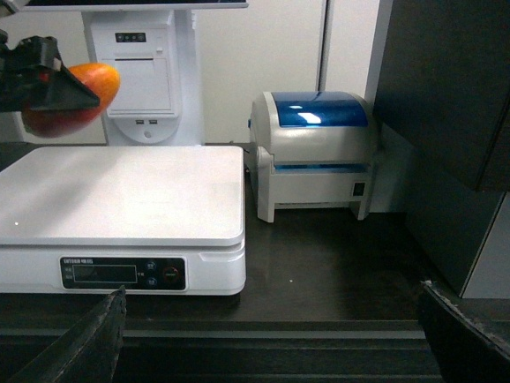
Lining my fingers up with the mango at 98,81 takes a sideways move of 5.9in left.
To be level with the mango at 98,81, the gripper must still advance 11.7in.
